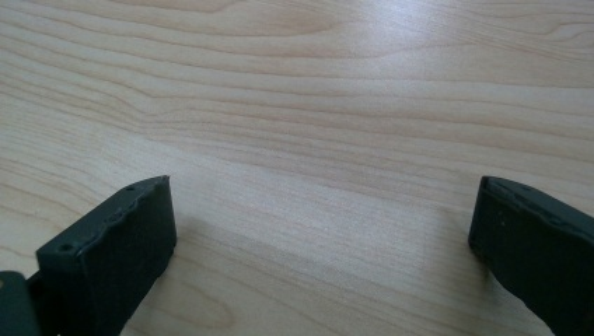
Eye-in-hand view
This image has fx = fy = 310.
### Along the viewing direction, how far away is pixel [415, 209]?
~102 mm

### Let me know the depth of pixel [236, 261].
~94 mm

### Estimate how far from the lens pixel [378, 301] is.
~89 mm

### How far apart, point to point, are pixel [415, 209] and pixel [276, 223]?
~46 mm

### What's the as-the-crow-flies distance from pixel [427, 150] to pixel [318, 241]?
~53 mm

